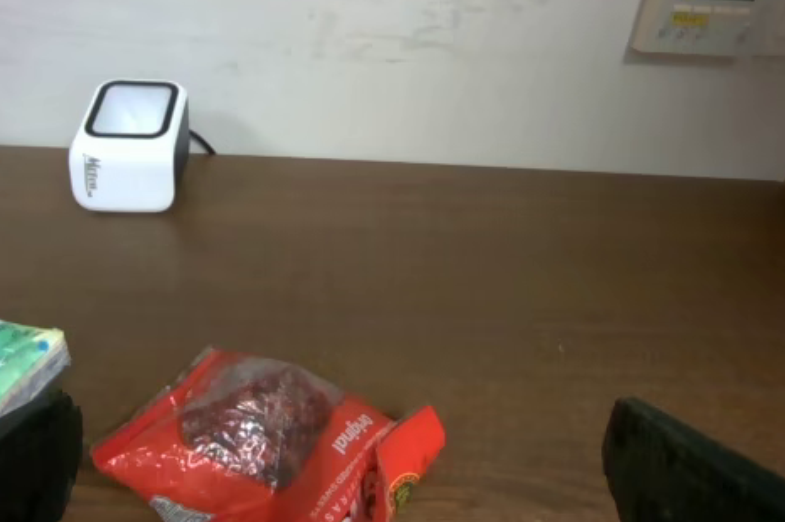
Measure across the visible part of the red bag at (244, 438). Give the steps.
True span ≈ 16.3 cm
Opposite edges: (106, 438), (443, 438)
Span in pixels = 443 − 106 = 337 px
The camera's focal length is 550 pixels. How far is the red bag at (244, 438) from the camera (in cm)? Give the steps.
Distance from the camera = focal length × true span ÷ span in pixels = 550 × 16.3 ÷ 337 = 26.6 cm
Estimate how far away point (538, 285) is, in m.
0.434
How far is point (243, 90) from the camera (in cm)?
59.2
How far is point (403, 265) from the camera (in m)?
0.447
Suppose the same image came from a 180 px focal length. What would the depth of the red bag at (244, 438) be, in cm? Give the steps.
Distance from the camera = focal length × true span ÷ span in pixels = 180 × 16.3 ÷ 337 = 8.7 cm
